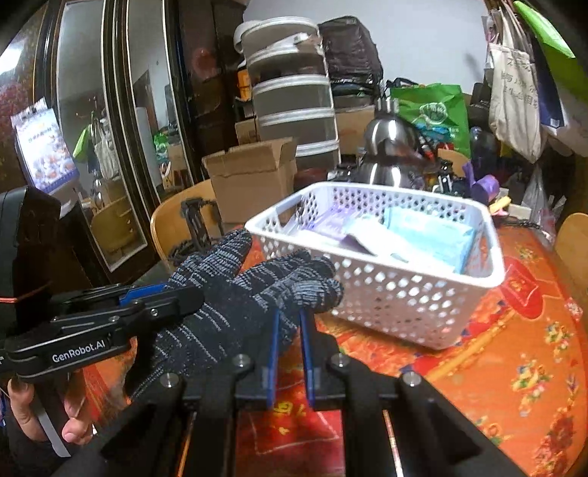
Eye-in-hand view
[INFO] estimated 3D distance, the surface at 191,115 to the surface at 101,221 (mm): 625
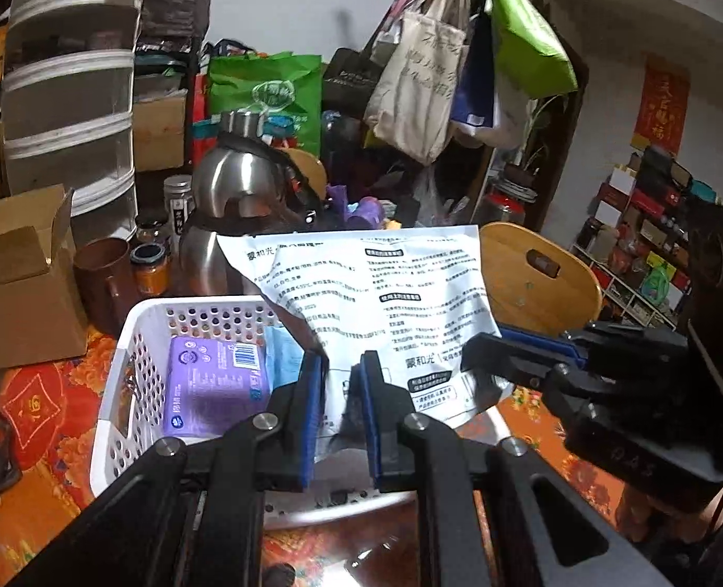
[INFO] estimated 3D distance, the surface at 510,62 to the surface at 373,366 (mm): 780
